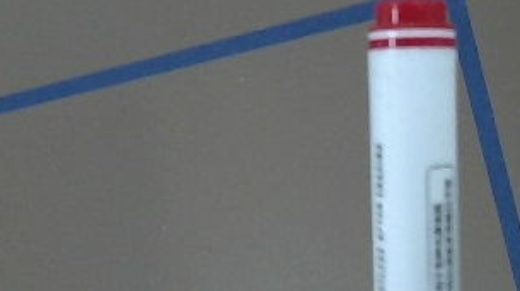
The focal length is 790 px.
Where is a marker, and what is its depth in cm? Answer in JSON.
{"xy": [413, 36], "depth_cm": 12.2}
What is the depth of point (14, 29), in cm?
45.7
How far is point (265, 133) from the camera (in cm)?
43.0
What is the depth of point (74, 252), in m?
0.477
